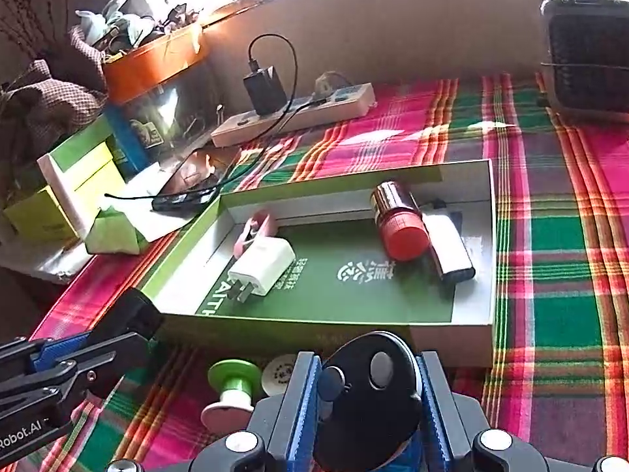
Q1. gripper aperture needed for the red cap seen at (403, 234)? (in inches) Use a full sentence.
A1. The span of the red cap seen at (403, 234) from edge to edge is 1.1in.

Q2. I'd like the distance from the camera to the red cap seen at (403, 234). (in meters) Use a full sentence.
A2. The distance between the lens and the red cap seen at (403, 234) is 0.248m.

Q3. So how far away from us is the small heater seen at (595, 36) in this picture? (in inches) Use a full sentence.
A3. The range from the camera to the small heater seen at (595, 36) is 11.3in.

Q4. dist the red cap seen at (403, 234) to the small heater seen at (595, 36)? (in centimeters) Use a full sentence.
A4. Going straight from the red cap seen at (403, 234) to the small heater seen at (595, 36) covers 28.0cm.

